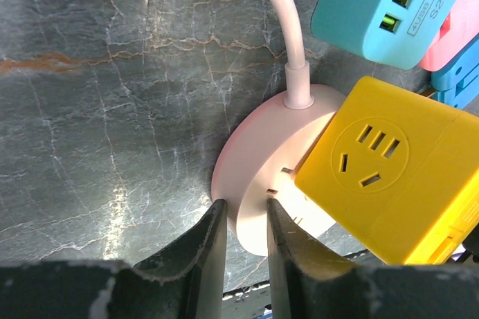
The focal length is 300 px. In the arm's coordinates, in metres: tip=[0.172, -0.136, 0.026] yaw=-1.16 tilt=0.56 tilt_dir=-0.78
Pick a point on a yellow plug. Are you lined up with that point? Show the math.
Yellow plug: at (410, 167)
Spot straight below the gripper: (245, 204)
Gap right in the picture ≈ 0.040 m
Gap up in the picture ≈ 0.042 m
Picture right, in the arm's axes = (cos(yaw), sin(yaw)) = (cos(-1.16), sin(-1.16)) = (0.399, -0.917)
Picture up, in the arm's axes = (-sin(yaw), cos(yaw)) = (0.917, 0.399)
Move = gap right * picture right + gap up * picture up = 0.040 * (0.399, -0.917) + 0.042 * (0.917, 0.399) = (0.054, -0.020) m
Target = tip + move = (0.172, -0.136) + (0.054, -0.020) = (0.226, -0.156) m
Length of the move = sqrt(0.054^2 + (-0.020)^2) = 0.058 m
Lined up (within 0.02 m)? 0.058 >= 0.02, so no
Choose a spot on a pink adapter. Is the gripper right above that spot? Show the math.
Pink adapter: at (453, 28)
Spot straight below the gripper: (245, 204)
Gap right in the picture ≈ 0.136 m
Gap up in the picture ≈ 0.064 m
Picture right, in the arm's axes = (cos(yaw), sin(yaw)) = (cos(-1.16), sin(-1.16)) = (0.399, -0.917)
Picture up, in the arm's axes = (-sin(yaw), cos(yaw)) = (0.917, 0.399)
Move = gap right * picture right + gap up * picture up = 0.136 * (0.399, -0.917) + 0.064 * (0.917, 0.399) = (0.113, -0.099) m
Target = tip + move = (0.172, -0.136) + (0.113, -0.099) = (0.285, -0.235) m
Length of the move = sqrt(0.113^2 + (-0.099)^2) = 0.150 m
Lined up (within 0.02 m)? 0.150 >= 0.02, so no
